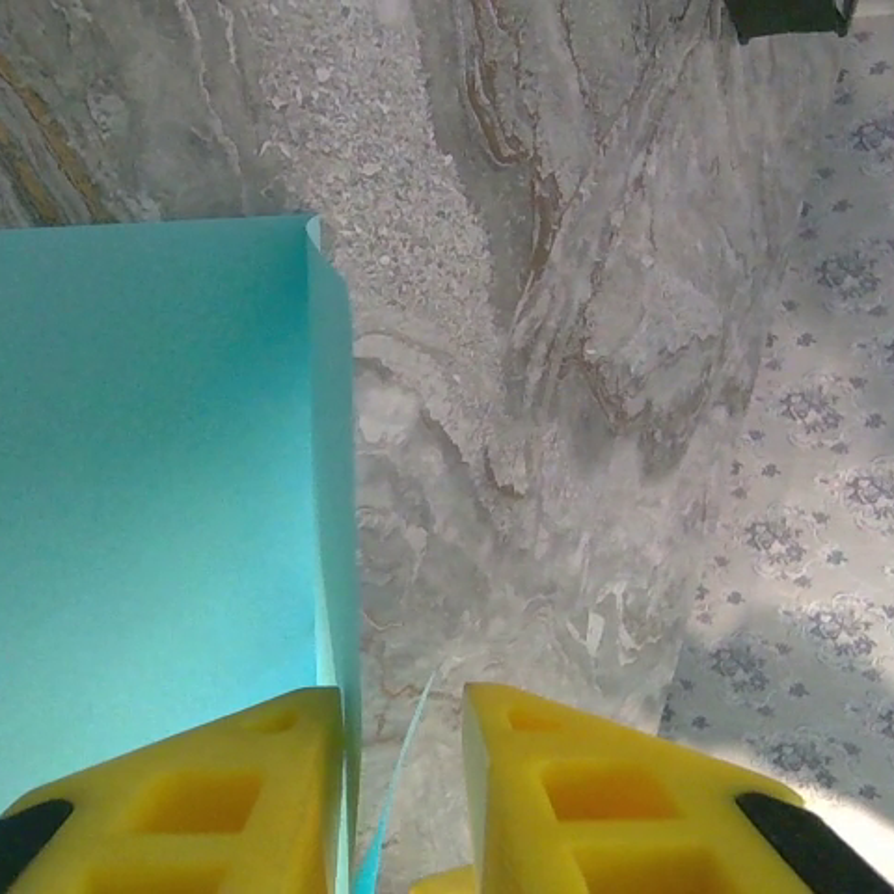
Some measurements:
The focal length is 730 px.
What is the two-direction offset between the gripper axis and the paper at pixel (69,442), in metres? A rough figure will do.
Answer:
left 0.05 metres and up 0.02 metres
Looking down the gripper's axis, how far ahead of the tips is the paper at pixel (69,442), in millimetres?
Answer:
about 35 millimetres
